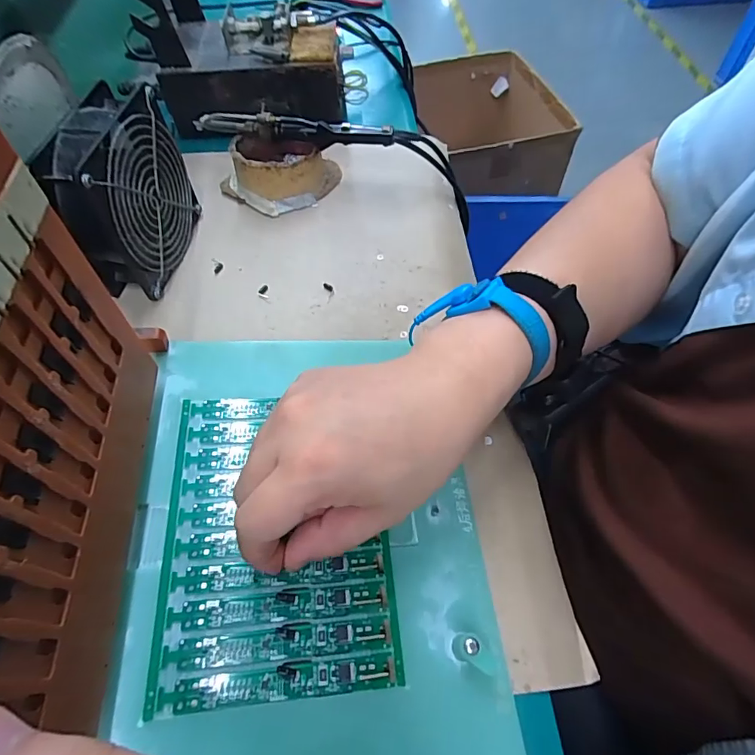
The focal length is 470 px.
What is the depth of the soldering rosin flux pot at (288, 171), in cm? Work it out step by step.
Opposite edges: (233, 168), (341, 180)
Actual span ≈ 10.5 cm
Span in the image = √((341 − 233)² + (180 − 168)²) = 109 px
Depth = focal length × actual span / span in the image = 470 × 10.5 / 109 = 45.3 cm
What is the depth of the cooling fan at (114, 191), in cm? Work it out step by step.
Opposite edges: (76, 109), (178, 266)
Actual span ≈ 15.0 cm
Span in the image = √((178 − 76)² + (266 − 109)²) = 187 px
Depth = focal length × actual span / span in the image = 470 × 15.0 / 187 = 37.7 cm
